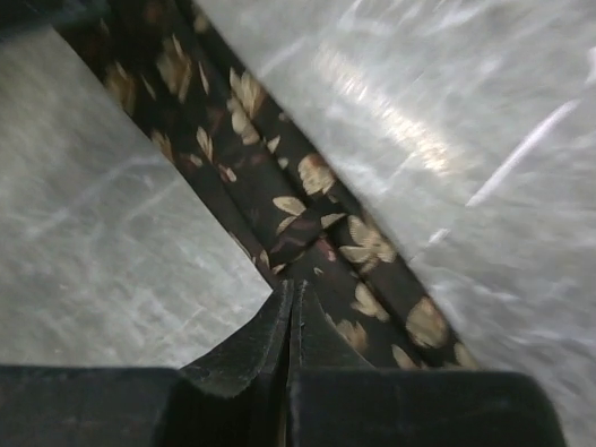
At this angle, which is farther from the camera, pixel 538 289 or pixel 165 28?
pixel 165 28

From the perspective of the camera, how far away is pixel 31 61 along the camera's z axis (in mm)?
310

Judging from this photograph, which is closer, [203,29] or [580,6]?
[580,6]

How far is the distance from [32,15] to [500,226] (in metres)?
0.22

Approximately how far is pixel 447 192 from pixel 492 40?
72 millimetres

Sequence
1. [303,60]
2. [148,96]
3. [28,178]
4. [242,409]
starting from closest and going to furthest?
[242,409] → [303,60] → [148,96] → [28,178]

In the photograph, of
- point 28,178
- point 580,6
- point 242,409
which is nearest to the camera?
point 242,409

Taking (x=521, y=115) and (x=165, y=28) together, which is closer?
(x=521, y=115)

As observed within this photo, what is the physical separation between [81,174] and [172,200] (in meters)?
0.07

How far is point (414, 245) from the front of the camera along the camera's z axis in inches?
8.45

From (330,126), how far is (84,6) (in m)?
0.12

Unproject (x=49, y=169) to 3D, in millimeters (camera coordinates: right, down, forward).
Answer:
(-168, -37, 304)

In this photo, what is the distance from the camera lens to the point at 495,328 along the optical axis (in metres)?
0.20

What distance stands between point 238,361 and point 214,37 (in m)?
0.21

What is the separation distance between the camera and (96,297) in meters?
0.29

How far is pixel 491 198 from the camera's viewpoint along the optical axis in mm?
202

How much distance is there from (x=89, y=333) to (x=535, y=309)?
0.27 meters

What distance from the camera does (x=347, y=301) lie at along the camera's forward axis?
0.688 ft

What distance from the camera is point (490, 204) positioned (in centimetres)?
20.2

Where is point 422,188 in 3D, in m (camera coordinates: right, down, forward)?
(0.060, -0.017, 0.213)

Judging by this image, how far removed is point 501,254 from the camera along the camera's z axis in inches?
7.88

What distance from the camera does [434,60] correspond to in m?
0.21

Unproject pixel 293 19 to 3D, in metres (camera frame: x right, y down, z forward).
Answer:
(-0.002, -0.108, 0.238)
